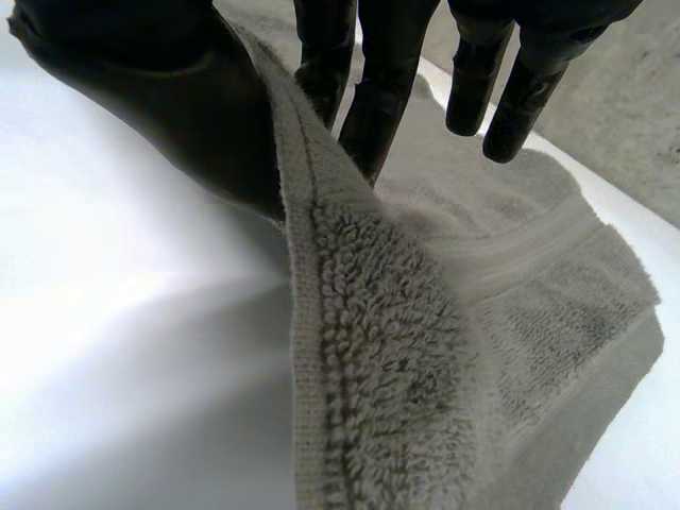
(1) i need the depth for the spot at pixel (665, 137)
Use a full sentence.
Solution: The z-distance from the camera to the spot at pixel (665, 137) is 21.6 in.
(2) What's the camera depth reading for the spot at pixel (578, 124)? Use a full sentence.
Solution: The camera sees the spot at pixel (578, 124) at a depth of 24.3 in.
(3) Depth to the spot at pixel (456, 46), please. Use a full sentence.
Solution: From the viewpoint of this photo, the spot at pixel (456, 46) is 28.6 in away.
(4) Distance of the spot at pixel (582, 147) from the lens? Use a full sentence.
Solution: The camera sees the spot at pixel (582, 147) at a depth of 24.3 in.
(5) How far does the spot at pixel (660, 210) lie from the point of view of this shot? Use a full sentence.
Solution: Relative to the camera, the spot at pixel (660, 210) sits at a depth of 22.2 in.
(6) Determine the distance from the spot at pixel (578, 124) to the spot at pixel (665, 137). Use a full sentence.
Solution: The distance of the spot at pixel (578, 124) from the spot at pixel (665, 137) is about 4.3 in.
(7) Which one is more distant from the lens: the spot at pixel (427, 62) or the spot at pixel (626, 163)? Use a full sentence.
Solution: When the spot at pixel (427, 62) and the spot at pixel (626, 163) are compared by camera distance, the farther is the spot at pixel (427, 62).
